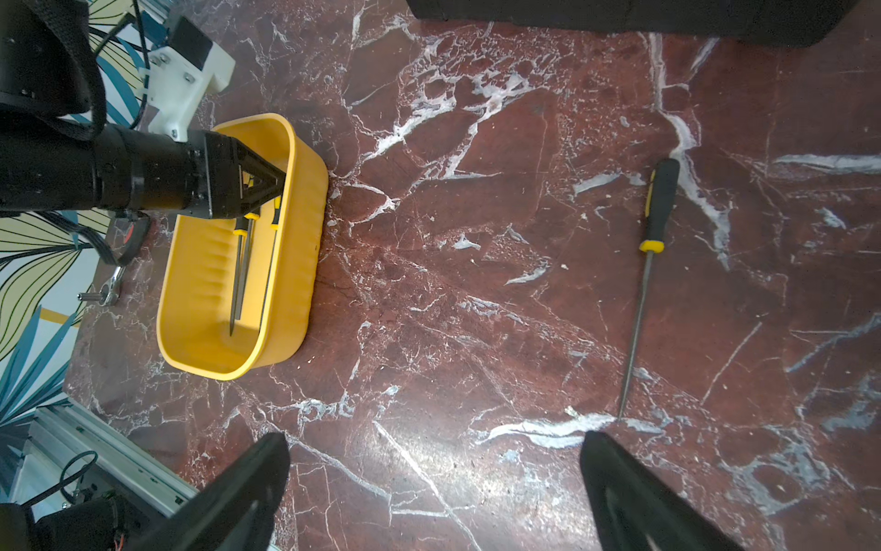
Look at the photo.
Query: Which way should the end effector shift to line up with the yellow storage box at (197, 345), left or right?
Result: left
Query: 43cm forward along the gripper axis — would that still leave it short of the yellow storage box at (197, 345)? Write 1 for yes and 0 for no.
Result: 0
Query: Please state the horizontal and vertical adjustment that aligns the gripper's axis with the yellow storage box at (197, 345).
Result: 26.5cm to the left and 13.4cm down
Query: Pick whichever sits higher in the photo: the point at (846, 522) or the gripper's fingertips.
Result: the gripper's fingertips
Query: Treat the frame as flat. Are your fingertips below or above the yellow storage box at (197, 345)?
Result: below
